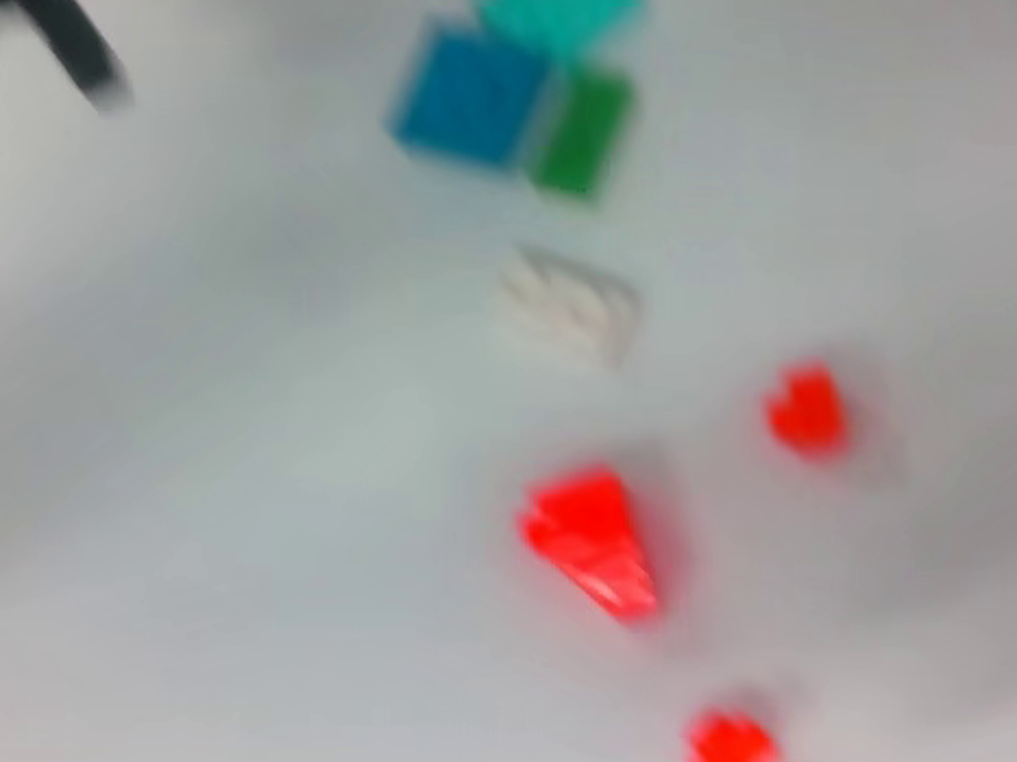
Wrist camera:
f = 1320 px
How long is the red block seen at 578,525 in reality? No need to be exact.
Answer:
1 inch
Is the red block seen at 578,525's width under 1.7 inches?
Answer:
yes
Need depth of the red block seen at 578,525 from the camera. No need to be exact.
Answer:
11 inches
